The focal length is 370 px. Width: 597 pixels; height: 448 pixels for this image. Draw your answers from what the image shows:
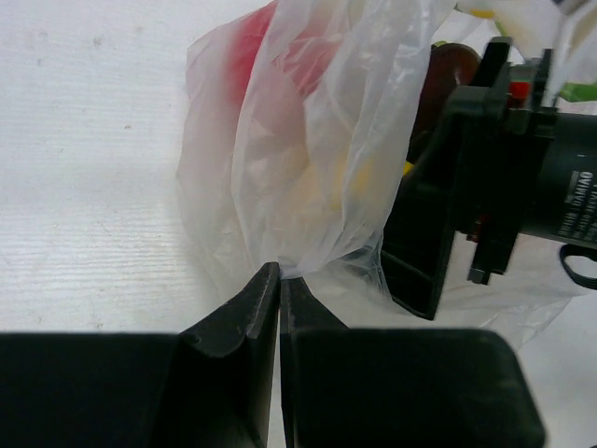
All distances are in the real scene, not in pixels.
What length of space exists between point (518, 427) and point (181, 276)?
21.8cm

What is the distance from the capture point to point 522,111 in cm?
12.4

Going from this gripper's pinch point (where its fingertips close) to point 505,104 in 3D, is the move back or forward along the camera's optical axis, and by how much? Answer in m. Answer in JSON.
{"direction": "back", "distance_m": 0.030}

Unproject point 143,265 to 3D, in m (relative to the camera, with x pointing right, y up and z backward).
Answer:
(-0.093, -0.022, -0.223)

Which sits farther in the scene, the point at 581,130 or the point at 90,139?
the point at 90,139

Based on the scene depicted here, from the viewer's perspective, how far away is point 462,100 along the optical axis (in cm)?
12.3

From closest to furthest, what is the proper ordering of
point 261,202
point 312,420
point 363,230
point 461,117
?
point 312,420 < point 461,117 < point 363,230 < point 261,202

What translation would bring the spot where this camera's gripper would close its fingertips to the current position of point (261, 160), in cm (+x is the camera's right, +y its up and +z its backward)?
(-1.4, 5.7, -6.1)

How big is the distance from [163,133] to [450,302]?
24.0cm

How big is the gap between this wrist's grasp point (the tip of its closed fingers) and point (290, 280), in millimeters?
30

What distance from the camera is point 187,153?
0.249 m

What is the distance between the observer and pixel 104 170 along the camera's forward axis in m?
0.229

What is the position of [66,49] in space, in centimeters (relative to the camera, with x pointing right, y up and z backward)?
(-15.1, 11.9, -23.8)

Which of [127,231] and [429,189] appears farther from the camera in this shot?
[127,231]

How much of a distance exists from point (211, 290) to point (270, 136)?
103mm

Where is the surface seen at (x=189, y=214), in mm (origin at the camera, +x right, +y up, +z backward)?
(-69, 10, -239)

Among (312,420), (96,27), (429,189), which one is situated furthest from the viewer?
(96,27)

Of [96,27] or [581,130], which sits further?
[96,27]

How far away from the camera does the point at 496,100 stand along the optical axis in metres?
0.118

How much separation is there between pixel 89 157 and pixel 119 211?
0.131 feet

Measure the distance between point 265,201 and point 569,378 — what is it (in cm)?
30.6

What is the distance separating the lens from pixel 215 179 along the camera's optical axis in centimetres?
24.6

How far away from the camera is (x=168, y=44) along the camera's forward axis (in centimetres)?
26.4

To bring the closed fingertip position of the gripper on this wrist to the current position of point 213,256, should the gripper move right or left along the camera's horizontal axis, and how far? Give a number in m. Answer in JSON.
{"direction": "left", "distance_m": 0.047}

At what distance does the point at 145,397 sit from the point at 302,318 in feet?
0.194

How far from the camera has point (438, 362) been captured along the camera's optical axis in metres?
0.033

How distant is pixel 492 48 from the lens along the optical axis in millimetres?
185
